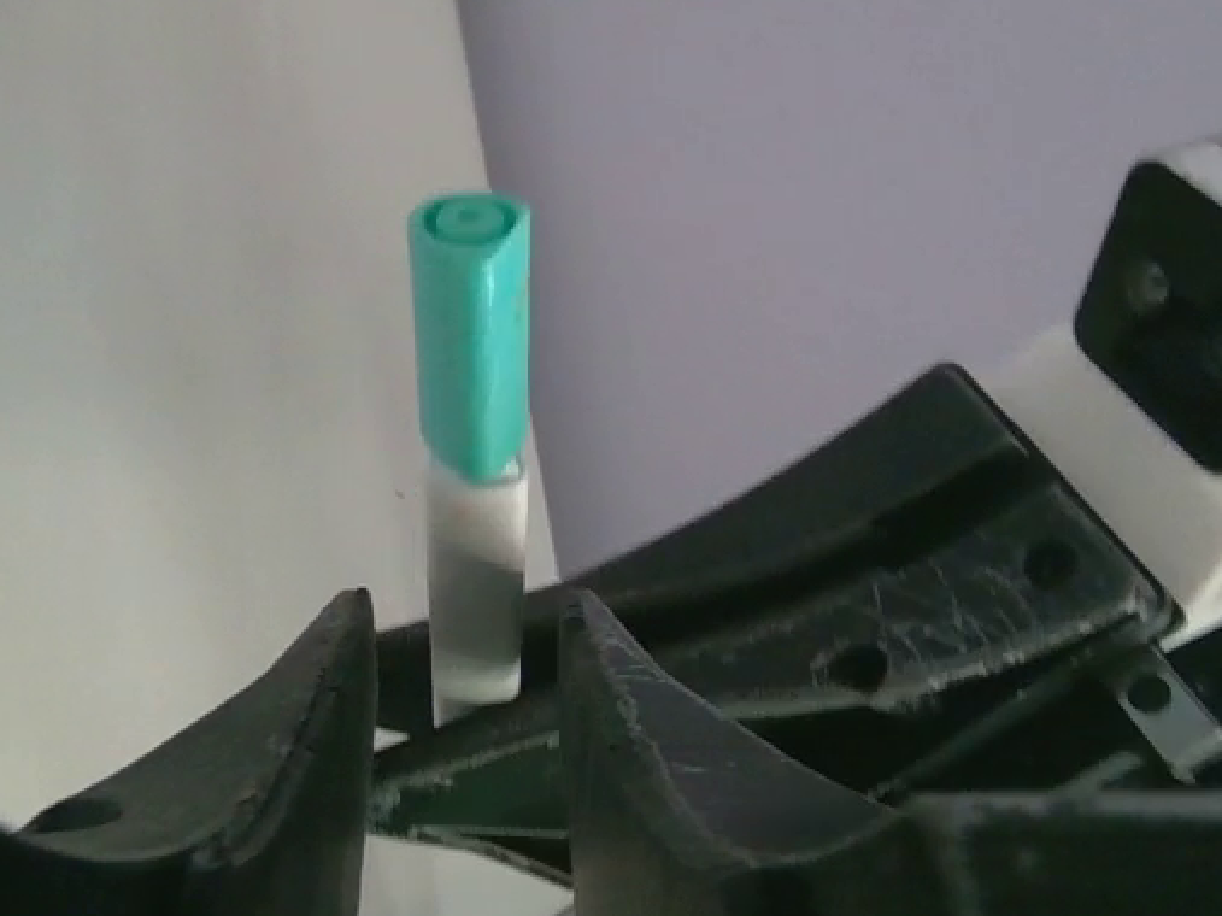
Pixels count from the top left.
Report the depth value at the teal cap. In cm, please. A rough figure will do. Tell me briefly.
It's roughly 10 centimeters from the lens.

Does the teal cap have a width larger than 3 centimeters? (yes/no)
no

